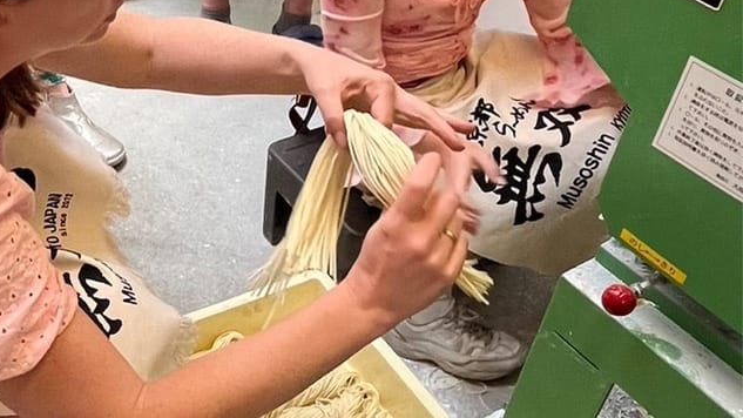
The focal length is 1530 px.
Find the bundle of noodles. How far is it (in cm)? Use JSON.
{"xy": [332, 204], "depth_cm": 182.5}
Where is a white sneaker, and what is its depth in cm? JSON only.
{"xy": [457, 342], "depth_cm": 203.1}
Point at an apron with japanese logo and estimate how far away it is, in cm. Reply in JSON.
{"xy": [531, 155], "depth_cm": 195.8}
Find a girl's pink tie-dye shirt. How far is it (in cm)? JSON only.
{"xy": [445, 6], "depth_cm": 199.6}
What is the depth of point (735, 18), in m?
1.279
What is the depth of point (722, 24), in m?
1.289
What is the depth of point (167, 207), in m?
2.339
